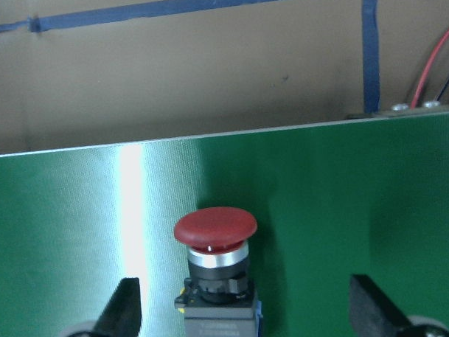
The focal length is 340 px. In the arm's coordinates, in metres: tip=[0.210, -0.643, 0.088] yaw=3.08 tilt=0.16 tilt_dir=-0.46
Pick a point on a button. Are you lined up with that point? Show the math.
Button: at (217, 256)
Going straight down, the gripper lands at: (242, 282)
Gap right in the image ≈ -0.012 m
Gap up in the image ≈ 0.013 m
Image right, in the arm's axes = (cos(yaw), sin(yaw)) = (cos(3.08), sin(3.08)) = (-0.998, 0.062)
Image up, in the arm's axes = (-sin(yaw), cos(yaw)) = (-0.062, -0.998)
Move = gap right * image right + gap up * image up = -0.012 * (-0.998, 0.062) + 0.013 * (-0.062, -0.998) = (0.011, -0.014) m
New position = tip + move = (0.210, -0.643) + (0.011, -0.014) = (0.221, -0.657) m
Distance to move = sqrt(0.011^2 + (-0.014)^2) = 0.018 m
Lined up (within 0.02 m)? 0.018 < 0.02, so yes
